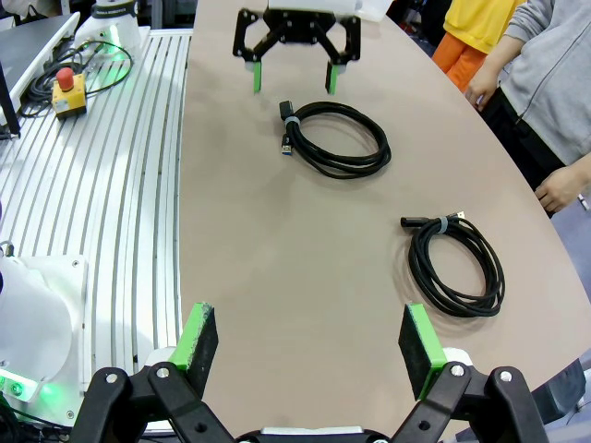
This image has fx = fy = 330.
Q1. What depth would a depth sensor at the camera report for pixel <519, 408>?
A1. 7.3 centimeters

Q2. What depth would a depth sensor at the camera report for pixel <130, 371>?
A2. 36.0 centimeters

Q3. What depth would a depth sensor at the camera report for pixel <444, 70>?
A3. 175.0 centimeters

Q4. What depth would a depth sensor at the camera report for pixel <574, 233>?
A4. 200.6 centimeters

